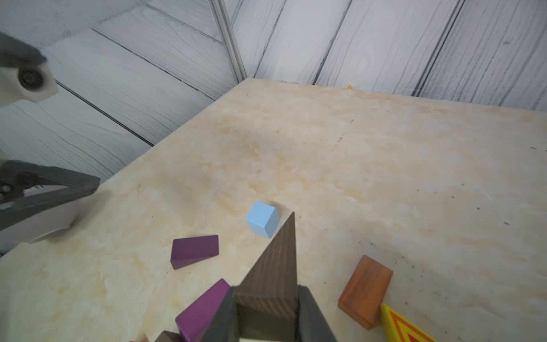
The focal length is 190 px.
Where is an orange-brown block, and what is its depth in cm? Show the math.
Position in the image: (359, 302)
Opposite edges: (353, 318), (382, 265)
Span in the image = √((382 − 353)² + (318 − 265)²) = 60 px
Actual span ≈ 5.7 cm
Depth = focal length × actual span / span in the image = 190 × 5.7 / 60 = 18.1 cm
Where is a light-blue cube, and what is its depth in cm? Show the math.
Position in the image: (263, 217)
Opposite edges: (256, 232), (270, 205)
Span in the image = √((270 − 256)² + (232 − 205)²) = 30 px
Actual span ≈ 3.7 cm
Depth = focal length × actual span / span in the image = 190 × 3.7 / 30 = 23.4 cm
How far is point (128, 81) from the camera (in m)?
0.456
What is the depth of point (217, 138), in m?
0.429
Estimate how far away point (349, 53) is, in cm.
41.6
